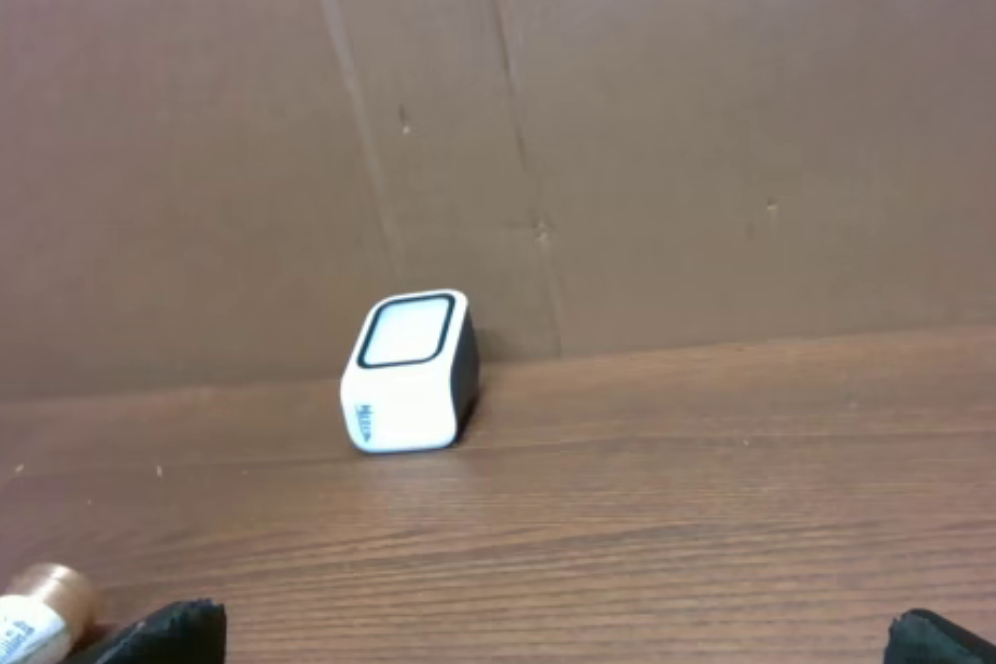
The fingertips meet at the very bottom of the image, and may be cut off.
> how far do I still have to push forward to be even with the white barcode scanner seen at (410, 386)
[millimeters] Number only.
397
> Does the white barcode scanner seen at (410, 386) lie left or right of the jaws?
left
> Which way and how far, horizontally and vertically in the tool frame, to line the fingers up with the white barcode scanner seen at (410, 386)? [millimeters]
109 to the left; 145 down
